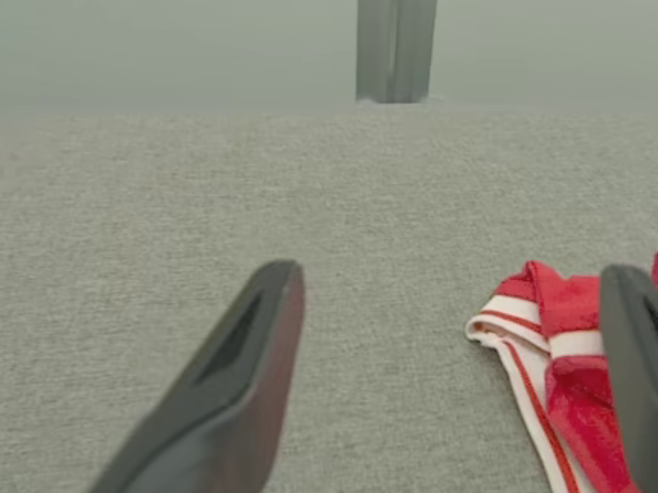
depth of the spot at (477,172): 364mm.
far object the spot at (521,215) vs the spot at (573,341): The spot at (521,215).
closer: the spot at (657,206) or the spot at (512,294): The spot at (512,294).
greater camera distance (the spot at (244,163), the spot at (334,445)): The spot at (244,163).
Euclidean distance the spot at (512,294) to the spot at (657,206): 121mm.
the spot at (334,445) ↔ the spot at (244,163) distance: 181mm.
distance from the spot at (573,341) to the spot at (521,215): 103mm.
